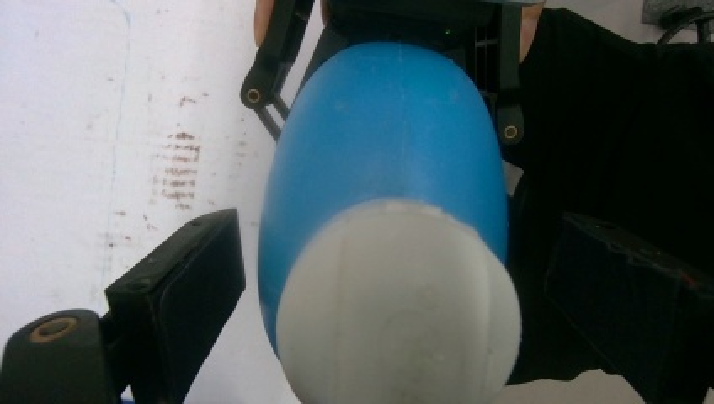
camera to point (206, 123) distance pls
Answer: Estimated at 13.6 in.
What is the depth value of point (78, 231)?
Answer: Point (78, 231) sits about 13.5 in away.
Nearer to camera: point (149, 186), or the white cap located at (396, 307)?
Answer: Going with the white cap located at (396, 307).
